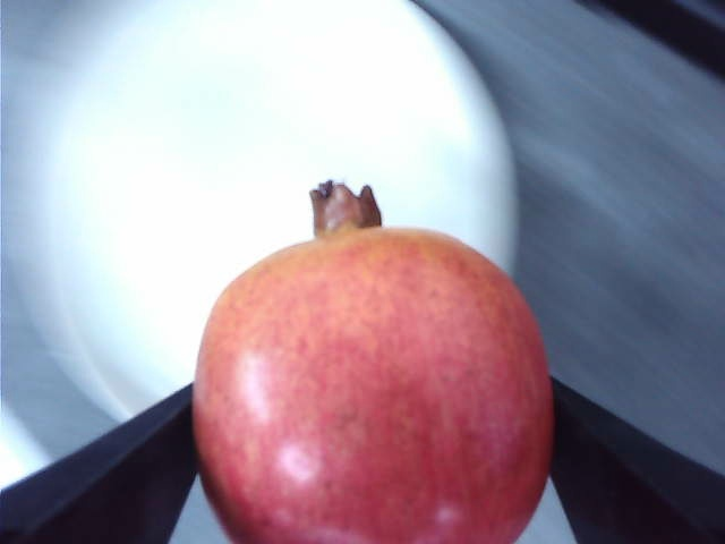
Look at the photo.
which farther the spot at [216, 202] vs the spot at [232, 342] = The spot at [216, 202]
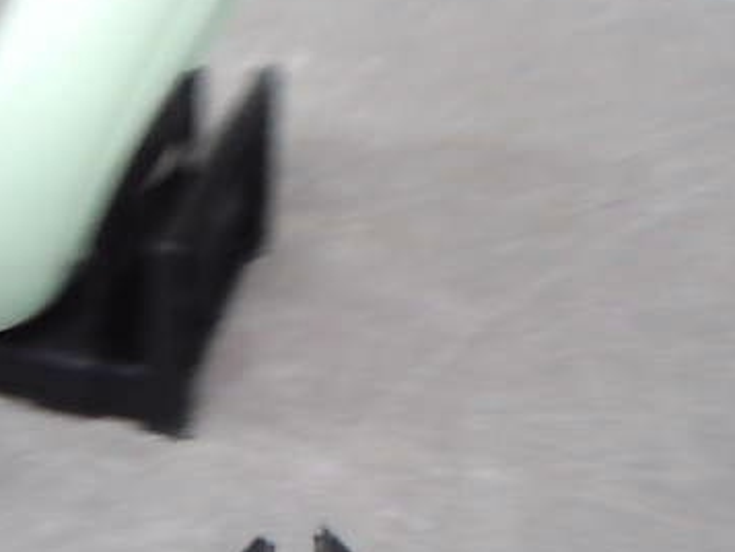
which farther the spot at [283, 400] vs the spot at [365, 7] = The spot at [365, 7]
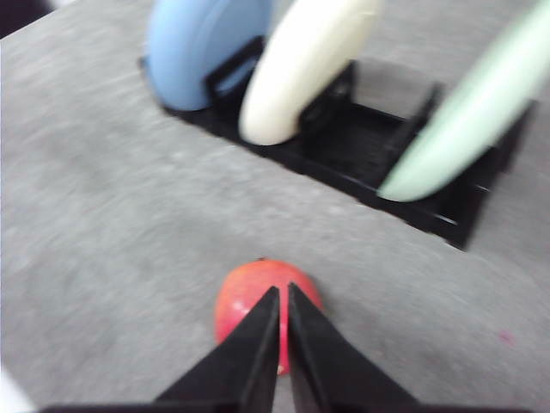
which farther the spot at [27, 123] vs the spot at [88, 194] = The spot at [27, 123]
